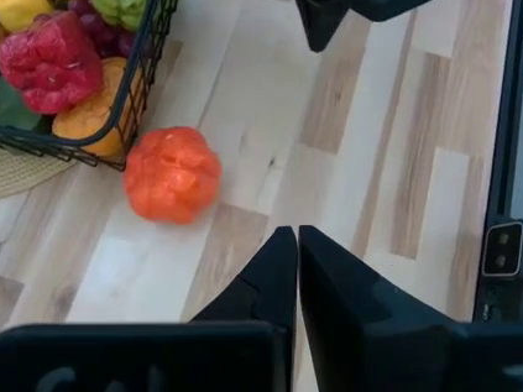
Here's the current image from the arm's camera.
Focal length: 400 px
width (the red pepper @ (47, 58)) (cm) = 6.5
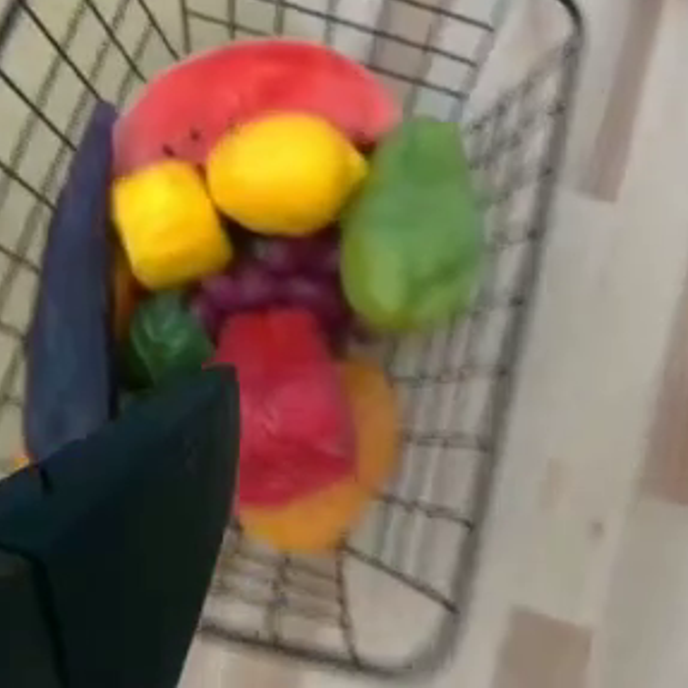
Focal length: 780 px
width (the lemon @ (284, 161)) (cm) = 5.9
